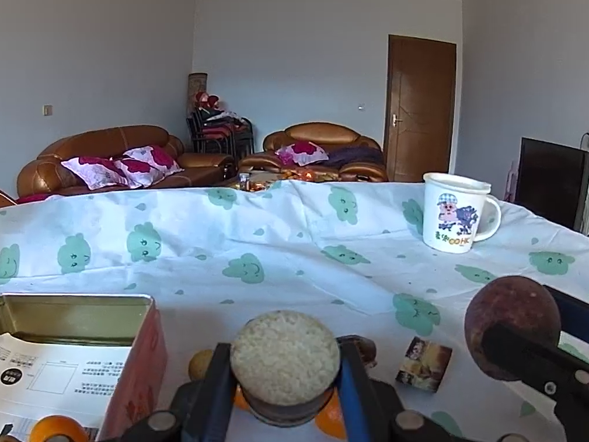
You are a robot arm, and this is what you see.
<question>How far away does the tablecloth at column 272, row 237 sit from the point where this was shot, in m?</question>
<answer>approx. 0.466 meters</answer>
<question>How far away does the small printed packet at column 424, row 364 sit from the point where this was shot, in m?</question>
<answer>approx. 0.208 meters</answer>
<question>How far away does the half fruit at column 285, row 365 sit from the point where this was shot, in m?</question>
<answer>approx. 0.105 meters</answer>
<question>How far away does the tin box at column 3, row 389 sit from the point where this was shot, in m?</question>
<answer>approx. 0.184 meters</answer>
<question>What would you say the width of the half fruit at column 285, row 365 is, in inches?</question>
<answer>approx. 1.3 inches</answer>
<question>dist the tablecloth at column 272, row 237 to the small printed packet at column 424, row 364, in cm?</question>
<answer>approx. 29.6 centimeters</answer>
